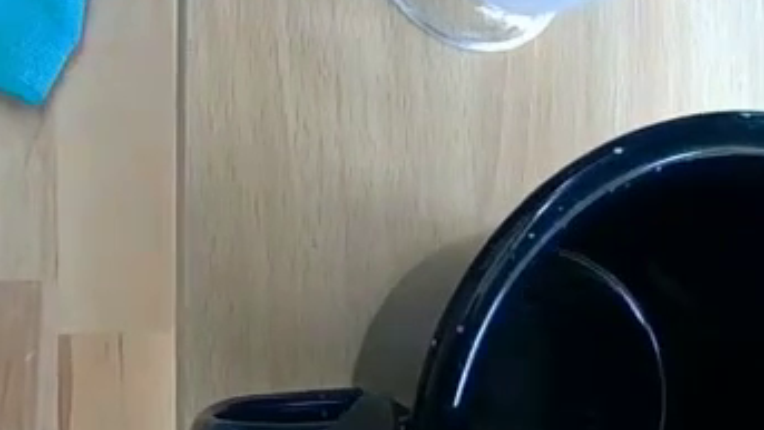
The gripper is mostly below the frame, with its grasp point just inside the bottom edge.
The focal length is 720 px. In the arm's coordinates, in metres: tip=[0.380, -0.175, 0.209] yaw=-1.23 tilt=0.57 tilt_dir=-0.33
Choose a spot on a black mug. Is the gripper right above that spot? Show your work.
Black mug: at (745, 386)
Spot straight below the gripper: (290, 394)
Gap right in the image ~ 0.075 m
Gap up in the image ~ 0.004 m
Image right, in the arm's axes = (cos(yaw), sin(yaw)) = (cos(-1.23), sin(-1.23)) = (0.334, -0.942)
Image up, in the arm's axes = (-sin(yaw), cos(yaw)) = (0.942, 0.334)
Move = gap right * image right + gap up * image up = 0.075 * (0.334, -0.942) + 0.004 * (0.942, 0.334) = (0.029, -0.069) m
Target = tip + move = (0.380, -0.175) + (0.029, -0.069) = (0.409, -0.244) m
Distance to move = sqrt(0.029**2 + (-0.069)**2) = 0.075 m
Lined up (within 0.02 m)? 0.075 >= 0.02, so no
